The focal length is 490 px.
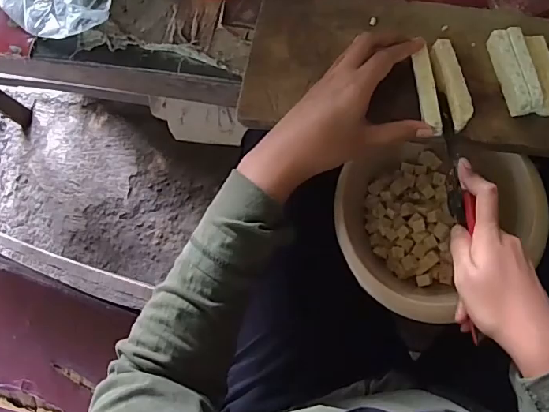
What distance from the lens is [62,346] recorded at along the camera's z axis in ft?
2.53

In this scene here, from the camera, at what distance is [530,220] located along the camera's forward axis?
1.442 ft

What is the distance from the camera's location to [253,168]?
0.40 meters

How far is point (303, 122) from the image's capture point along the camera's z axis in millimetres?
395

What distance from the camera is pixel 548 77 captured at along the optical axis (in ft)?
1.31

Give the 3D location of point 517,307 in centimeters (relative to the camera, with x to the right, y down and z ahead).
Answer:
(17.7, 7.9, 32.3)

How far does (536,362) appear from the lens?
0.31m

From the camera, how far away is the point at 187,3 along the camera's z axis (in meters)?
0.54

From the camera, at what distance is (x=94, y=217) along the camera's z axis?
127.6 cm

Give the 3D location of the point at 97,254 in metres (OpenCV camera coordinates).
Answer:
(-0.489, 0.135, 1.264)

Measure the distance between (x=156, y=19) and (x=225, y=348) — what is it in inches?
15.09

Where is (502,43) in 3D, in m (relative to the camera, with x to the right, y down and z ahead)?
(0.209, -0.152, 0.397)

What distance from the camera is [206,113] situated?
3.310ft

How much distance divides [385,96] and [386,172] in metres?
0.15

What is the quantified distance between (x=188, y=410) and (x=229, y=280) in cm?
11.0
